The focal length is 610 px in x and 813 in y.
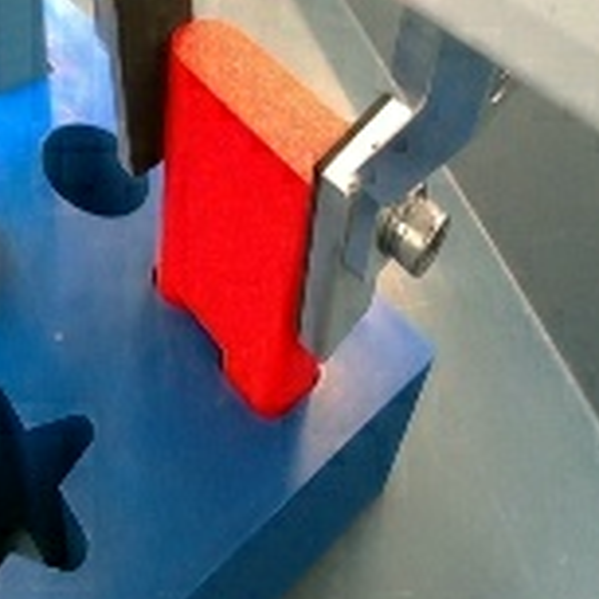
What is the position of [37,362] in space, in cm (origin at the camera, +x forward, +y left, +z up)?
(15.1, 6.8, -1.2)

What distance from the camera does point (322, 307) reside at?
12.8 centimetres

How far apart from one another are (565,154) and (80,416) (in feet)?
0.715

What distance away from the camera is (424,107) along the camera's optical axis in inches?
4.08

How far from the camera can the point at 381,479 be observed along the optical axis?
20.3 cm

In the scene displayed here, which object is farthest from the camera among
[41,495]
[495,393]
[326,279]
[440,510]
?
[495,393]

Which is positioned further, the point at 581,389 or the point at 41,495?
the point at 581,389

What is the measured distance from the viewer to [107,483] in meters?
0.136

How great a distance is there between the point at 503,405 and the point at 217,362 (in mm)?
129

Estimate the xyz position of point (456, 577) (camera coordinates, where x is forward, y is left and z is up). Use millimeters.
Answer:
(198, -49, -66)

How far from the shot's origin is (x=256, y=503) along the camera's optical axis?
143mm

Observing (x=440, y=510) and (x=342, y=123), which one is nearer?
(x=342, y=123)

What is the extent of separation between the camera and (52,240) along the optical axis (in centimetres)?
17.5

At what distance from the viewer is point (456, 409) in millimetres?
238

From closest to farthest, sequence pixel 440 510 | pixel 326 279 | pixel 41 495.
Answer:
pixel 326 279 → pixel 41 495 → pixel 440 510

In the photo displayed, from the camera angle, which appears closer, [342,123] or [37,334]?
[342,123]

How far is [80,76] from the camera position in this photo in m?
0.228

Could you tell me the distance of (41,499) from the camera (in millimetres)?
152

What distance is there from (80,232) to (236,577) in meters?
0.091

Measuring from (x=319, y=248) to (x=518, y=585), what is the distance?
5.02 inches

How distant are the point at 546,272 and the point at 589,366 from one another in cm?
3.6

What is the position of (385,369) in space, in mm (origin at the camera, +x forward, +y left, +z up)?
(175, -23, -15)
